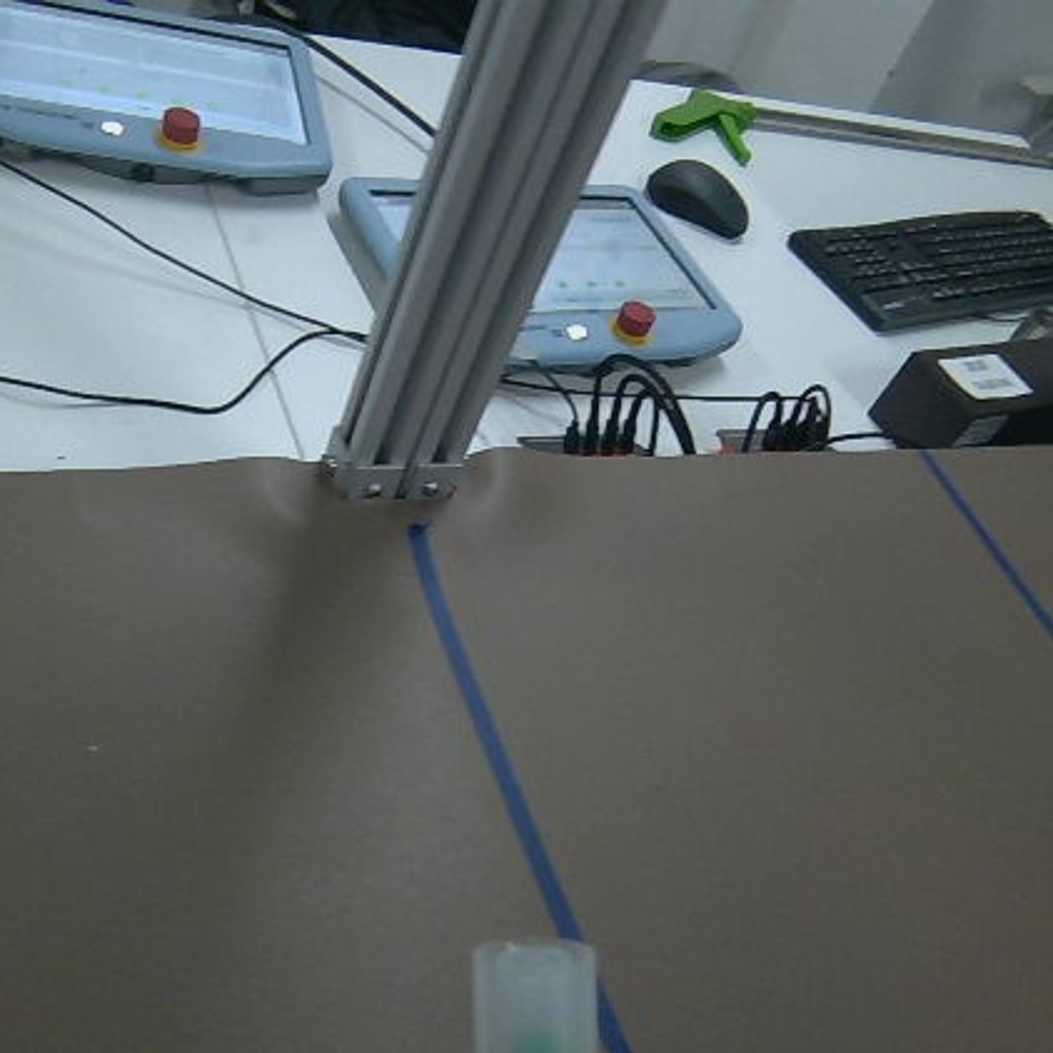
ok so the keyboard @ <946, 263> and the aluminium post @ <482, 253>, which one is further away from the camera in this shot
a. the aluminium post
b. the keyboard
b. the keyboard
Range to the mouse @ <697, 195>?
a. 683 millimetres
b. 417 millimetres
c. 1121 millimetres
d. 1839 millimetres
c. 1121 millimetres
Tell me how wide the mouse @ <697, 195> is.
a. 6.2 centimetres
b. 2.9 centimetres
a. 6.2 centimetres
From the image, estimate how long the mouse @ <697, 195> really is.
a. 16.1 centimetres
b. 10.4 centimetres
b. 10.4 centimetres
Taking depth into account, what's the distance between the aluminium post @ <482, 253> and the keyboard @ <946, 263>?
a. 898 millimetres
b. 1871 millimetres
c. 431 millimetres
a. 898 millimetres
